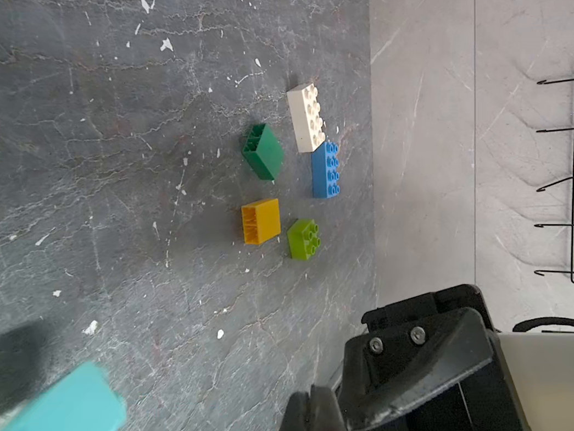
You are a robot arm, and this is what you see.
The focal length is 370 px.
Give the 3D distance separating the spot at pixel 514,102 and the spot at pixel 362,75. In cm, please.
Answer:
roughly 26.7 cm
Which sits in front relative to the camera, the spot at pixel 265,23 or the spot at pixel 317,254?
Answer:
the spot at pixel 265,23
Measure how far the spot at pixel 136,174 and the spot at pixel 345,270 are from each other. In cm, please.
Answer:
roughly 38.5 cm
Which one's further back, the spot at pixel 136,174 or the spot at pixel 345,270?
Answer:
the spot at pixel 345,270
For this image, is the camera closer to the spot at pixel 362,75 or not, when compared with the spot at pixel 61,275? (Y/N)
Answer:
N
